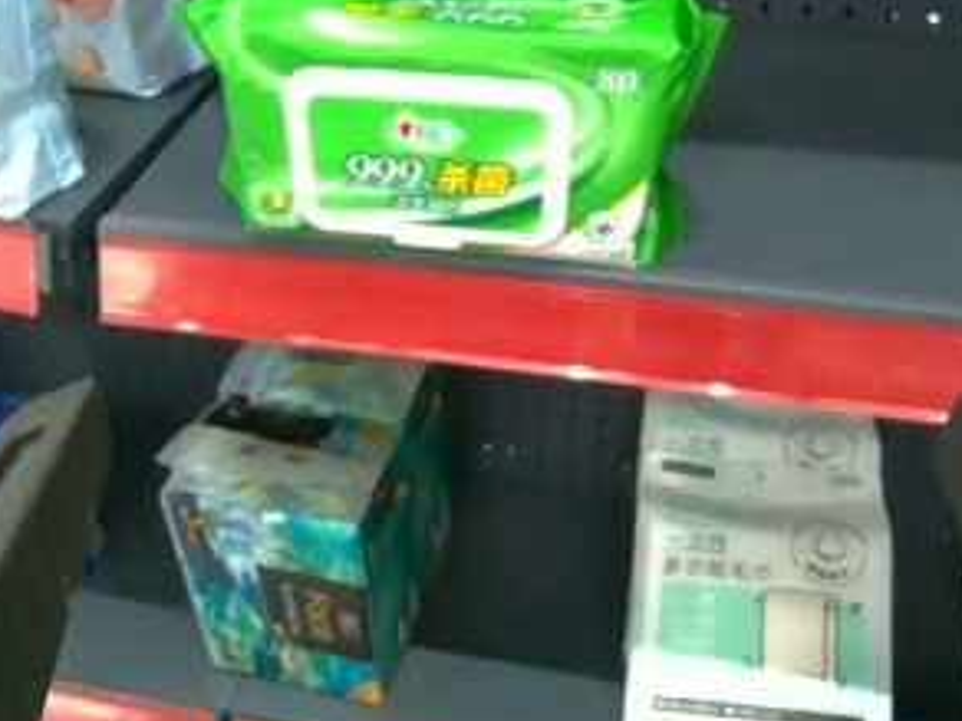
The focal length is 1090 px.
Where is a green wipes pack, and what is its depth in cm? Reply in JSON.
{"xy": [449, 116], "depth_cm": 41.8}
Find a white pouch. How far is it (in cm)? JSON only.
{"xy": [762, 597], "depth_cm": 70.8}
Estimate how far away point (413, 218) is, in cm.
45.1
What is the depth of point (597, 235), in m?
0.450
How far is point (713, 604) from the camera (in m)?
0.709
